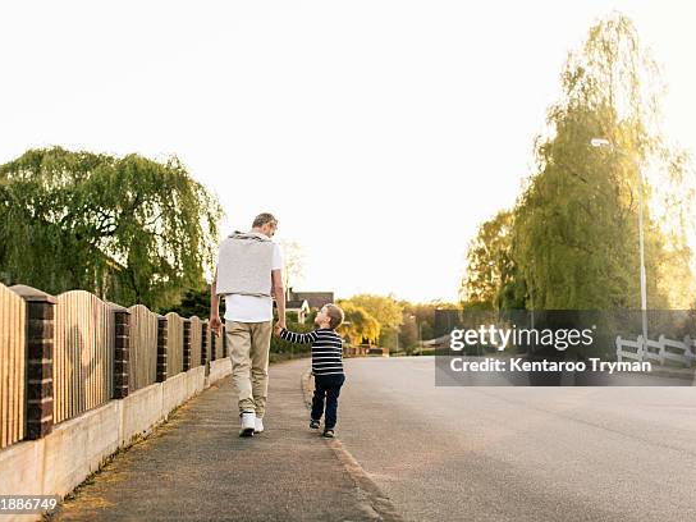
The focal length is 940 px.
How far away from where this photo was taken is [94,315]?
7.49m

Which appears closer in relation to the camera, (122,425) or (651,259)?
(122,425)

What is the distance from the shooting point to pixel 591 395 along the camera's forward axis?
17718 mm

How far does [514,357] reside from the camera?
41.9 metres

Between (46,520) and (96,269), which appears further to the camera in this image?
(96,269)

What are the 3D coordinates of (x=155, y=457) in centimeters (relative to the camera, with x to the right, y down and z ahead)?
(-158, 161, 776)

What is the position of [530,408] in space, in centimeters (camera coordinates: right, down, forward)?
(282, 228, 1448)

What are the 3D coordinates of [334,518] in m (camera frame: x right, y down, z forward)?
(-0.07, 1.44, 5.24)

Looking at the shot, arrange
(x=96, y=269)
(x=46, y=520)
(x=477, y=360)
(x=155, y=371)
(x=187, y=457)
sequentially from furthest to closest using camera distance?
1. (x=477, y=360)
2. (x=96, y=269)
3. (x=155, y=371)
4. (x=187, y=457)
5. (x=46, y=520)

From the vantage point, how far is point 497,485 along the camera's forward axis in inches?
274

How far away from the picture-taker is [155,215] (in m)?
31.5

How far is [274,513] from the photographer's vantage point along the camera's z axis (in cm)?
536

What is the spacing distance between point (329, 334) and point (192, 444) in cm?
179

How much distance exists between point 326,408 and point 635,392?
36.8ft

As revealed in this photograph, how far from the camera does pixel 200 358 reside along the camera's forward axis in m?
18.2

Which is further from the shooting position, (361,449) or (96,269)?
(96,269)

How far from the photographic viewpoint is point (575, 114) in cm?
3330

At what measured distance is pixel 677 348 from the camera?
3036 centimetres

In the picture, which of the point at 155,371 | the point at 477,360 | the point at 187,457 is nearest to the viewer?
the point at 187,457

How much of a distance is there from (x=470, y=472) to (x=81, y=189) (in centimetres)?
2548

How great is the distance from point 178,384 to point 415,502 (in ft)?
24.5

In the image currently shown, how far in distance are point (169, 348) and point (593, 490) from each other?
7025 mm

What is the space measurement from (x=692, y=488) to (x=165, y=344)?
6.73 metres
